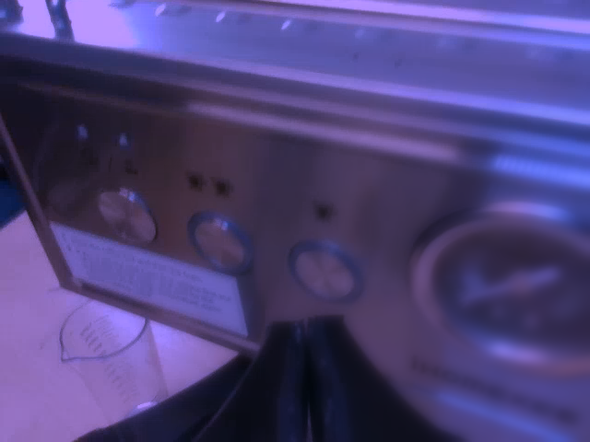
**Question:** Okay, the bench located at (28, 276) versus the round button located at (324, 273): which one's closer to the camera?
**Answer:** round button

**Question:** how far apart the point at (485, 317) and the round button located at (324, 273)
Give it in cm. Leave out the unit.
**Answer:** 3.9

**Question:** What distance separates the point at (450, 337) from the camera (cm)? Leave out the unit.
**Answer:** 13.4

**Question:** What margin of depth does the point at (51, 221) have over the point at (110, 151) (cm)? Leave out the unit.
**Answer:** 3.3

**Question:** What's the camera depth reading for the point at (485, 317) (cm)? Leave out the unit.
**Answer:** 12.7

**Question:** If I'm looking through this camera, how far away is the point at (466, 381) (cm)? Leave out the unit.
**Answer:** 14.0

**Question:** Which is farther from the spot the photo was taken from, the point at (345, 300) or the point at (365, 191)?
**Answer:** point at (345, 300)

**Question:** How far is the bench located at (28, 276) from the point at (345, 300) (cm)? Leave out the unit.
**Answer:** 48.3

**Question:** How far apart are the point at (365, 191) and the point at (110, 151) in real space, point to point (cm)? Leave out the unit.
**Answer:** 7.0

